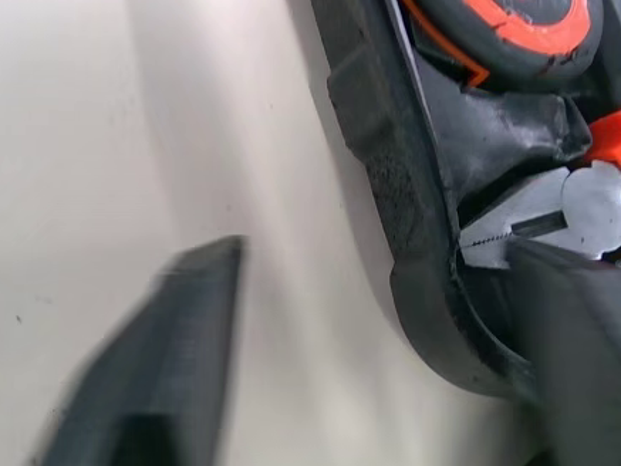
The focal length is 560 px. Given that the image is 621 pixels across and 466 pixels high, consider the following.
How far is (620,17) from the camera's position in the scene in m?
0.14

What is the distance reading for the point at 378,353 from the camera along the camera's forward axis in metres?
0.12

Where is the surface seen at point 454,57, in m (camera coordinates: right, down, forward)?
(0.030, -0.037, 0.115)

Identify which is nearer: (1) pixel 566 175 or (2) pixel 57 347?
(2) pixel 57 347

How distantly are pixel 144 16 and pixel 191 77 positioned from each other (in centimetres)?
1.6

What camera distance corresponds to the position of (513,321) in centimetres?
10.7

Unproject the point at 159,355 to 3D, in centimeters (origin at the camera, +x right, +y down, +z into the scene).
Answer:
(-1.9, 1.5, 7.0)

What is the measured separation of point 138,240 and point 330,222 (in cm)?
4.1

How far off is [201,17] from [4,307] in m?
0.07

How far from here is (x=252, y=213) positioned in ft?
0.39

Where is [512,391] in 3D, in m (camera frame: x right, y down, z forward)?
(0.038, 0.030, 0.105)

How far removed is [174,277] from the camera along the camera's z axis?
92 millimetres

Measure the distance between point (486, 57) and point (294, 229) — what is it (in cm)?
5.4

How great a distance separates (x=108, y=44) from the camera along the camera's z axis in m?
0.12

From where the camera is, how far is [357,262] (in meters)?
0.12

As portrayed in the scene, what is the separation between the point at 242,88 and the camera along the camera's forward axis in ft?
0.41

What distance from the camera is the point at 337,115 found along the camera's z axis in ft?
0.41

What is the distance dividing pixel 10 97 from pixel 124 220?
0.101 feet

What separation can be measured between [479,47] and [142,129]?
71 millimetres
